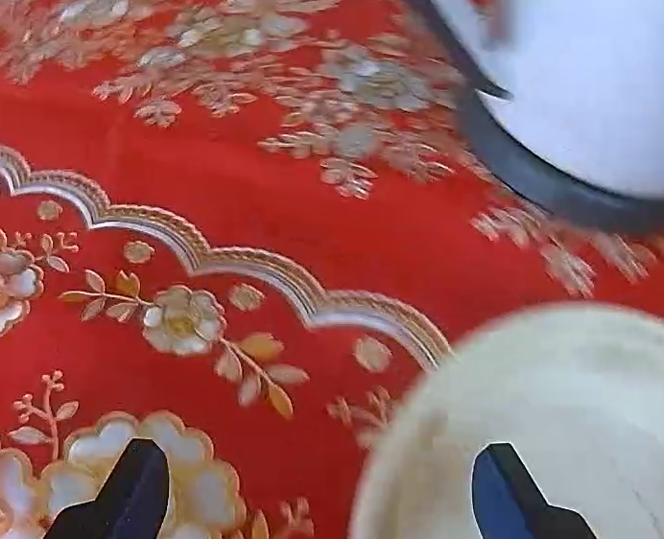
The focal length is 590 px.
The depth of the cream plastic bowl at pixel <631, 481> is 16.0 cm.
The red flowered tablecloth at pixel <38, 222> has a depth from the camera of 22.7 cm.
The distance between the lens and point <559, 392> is 16.5 cm.
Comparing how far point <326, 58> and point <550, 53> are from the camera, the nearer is point <550, 53>.
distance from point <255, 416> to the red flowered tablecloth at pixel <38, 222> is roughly 12.7 cm
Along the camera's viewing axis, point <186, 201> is 23.8 cm out.
